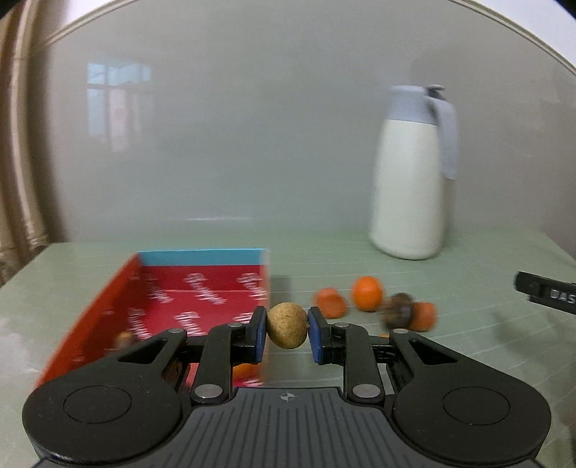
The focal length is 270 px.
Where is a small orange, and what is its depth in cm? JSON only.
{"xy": [333, 306], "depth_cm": 27.7}
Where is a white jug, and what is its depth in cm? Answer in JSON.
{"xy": [418, 137], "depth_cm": 31.5}
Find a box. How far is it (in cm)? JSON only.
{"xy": [197, 291], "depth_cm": 32.2}
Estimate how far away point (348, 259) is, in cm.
40.1
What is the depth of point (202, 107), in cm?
41.6
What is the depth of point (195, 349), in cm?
9.0
